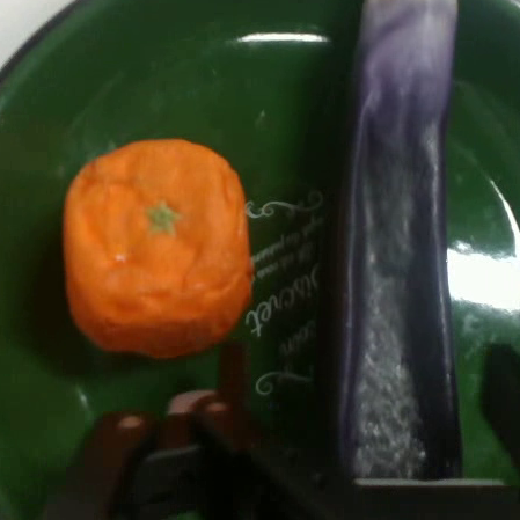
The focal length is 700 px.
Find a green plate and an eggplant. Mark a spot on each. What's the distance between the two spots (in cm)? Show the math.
Green plate: at (19, 429), depth ≈ 20.1 cm
Eggplant: at (403, 257), depth ≈ 20.2 cm
Offset in the image plane ≈ 12.0 cm
Depth offset = 20.2 − 20.1 = 0.1 cm
Straight-line distance = √(offset in the image plane² + depth offset²) = √(12.0² + 0.1²) = 12.0 cm
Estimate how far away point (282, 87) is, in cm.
24.3
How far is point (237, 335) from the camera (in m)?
0.226
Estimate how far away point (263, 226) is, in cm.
23.4
